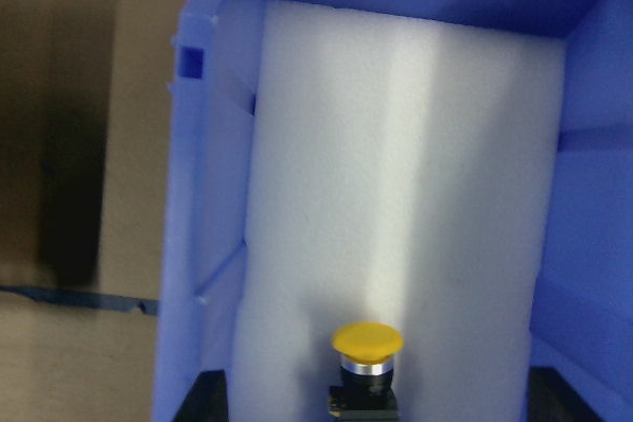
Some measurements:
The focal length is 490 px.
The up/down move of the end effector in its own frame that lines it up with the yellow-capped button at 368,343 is 1.2 inches down.
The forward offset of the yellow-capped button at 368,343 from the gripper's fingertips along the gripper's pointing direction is 4.1 inches.
